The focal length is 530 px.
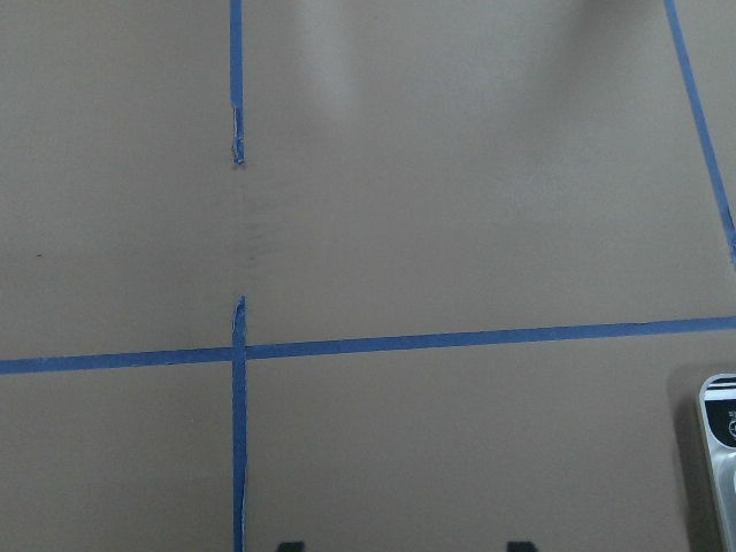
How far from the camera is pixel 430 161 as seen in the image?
1.435 ft

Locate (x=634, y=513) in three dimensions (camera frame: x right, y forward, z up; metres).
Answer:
(0.188, 0.378, -0.166)

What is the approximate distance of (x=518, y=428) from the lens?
15.27 inches

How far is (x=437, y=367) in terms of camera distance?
1.297ft

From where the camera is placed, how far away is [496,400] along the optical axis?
0.39m

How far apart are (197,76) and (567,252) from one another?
334 millimetres

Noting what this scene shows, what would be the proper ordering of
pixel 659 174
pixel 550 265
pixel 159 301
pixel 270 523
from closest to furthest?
pixel 270 523, pixel 159 301, pixel 550 265, pixel 659 174

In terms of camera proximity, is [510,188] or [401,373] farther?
[510,188]

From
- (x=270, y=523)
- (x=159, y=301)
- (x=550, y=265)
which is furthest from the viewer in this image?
(x=550, y=265)

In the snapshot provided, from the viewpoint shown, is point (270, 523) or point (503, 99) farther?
point (503, 99)

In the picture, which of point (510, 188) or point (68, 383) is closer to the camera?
point (68, 383)

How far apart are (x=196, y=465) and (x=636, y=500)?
31.1cm

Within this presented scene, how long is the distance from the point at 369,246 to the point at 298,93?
14.5 cm

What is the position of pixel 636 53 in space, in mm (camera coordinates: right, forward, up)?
(240, 478, 203)

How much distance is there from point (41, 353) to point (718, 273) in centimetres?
51.9

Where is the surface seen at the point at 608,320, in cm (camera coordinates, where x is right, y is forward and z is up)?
(18.6, 41.3, -3.2)

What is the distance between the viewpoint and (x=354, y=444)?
1.238 ft

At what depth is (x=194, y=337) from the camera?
1.274 feet

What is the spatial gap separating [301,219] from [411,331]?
0.399 ft

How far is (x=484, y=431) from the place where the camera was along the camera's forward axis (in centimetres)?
38.6

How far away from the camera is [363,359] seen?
0.39m

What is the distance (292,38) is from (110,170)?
18.7 centimetres

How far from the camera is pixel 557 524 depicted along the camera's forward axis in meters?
0.37
